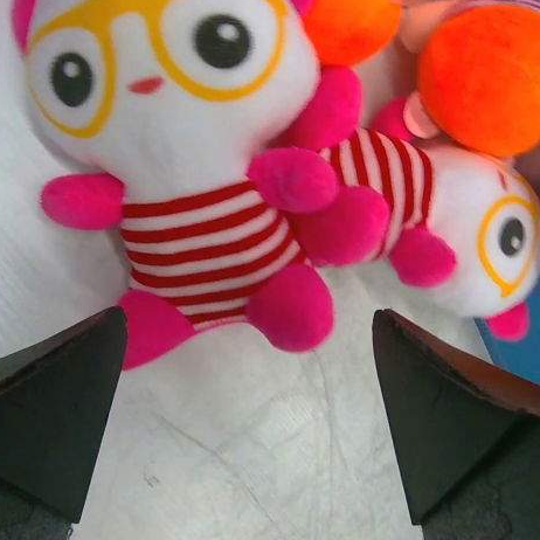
Suppose the striped doll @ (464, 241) is centered in the frame; which way should the camera turn to center the toy instead, left or right? left
Measured horizontally, which is nearer the left border of the photo: the striped doll or the toy? the toy
Suppose scene points in front of the lens get negative z values. Which object's z is the minimum of the two, the toy or the striped doll? the striped doll
